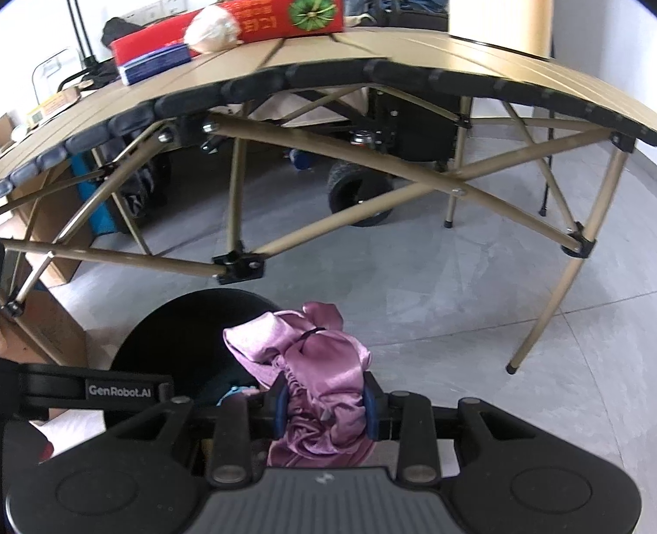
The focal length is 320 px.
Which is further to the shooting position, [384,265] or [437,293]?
[384,265]

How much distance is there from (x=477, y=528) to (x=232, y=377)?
47.7 cm

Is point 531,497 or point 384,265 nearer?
point 531,497

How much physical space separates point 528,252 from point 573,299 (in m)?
0.177

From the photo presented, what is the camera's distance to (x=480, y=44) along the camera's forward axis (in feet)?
0.994

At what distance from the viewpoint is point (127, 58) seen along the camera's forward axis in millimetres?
331

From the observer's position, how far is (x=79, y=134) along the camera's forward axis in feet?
0.396

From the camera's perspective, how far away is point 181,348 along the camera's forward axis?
1.217ft

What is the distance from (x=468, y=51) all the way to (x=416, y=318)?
0.511m

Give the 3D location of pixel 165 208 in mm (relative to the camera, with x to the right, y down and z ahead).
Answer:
(-564, -216, 1019)

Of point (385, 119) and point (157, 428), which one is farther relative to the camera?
point (385, 119)

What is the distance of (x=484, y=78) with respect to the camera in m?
0.117

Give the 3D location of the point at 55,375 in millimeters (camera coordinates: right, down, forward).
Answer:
(-136, 49, 110)

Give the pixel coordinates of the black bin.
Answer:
(186,333)

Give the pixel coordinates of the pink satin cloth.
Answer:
(320, 380)

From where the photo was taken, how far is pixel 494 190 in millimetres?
949

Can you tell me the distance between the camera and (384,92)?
619 millimetres

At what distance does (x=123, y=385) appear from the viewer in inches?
5.41

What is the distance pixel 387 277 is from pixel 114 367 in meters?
0.566
